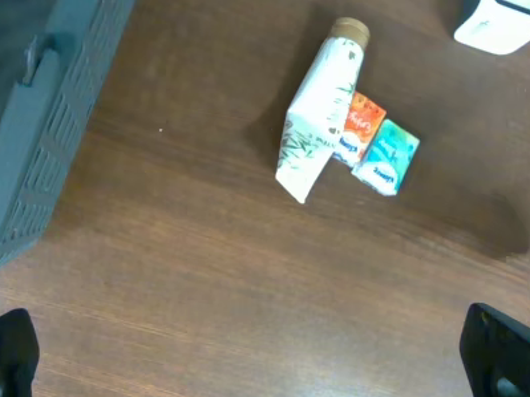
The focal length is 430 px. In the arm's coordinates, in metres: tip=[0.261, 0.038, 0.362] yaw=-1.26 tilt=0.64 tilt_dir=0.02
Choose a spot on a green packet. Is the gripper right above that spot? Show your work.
Green packet: pixel (381, 169)
Where the gripper would land: (178, 262)
Gap right in the picture ≈ 0.222 m
Gap up in the picture ≈ 0.104 m
Picture right, in the arm's axes = (cos(yaw), sin(yaw)) = (cos(-1.26), sin(-1.26)) = (0.306, -0.952)
Picture up, in the arm's axes = (-sin(yaw), cos(yaw)) = (0.952, 0.306)
Move = gap right · picture right + gap up · picture up = 0.222 · (0.306, -0.952) + 0.104 · (0.952, 0.306) = (0.167, -0.180) m
Target = tip + move = (0.261, 0.038) + (0.167, -0.180) = (0.428, -0.142) m
Length of the move = √(0.167² + (-0.180)²) = 0.246 m
Lined up (within 0.02 m)? 0.246 ≥ 0.02, so no
